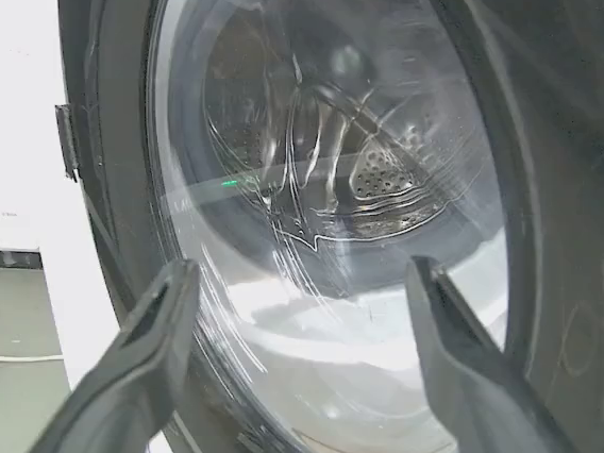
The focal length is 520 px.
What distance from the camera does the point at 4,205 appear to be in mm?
1106

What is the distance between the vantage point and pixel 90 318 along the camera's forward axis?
21.03 inches

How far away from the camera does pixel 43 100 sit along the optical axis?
43.9 centimetres

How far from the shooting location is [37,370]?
2.868 feet

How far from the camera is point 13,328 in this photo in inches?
38.60

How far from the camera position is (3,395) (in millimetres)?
819
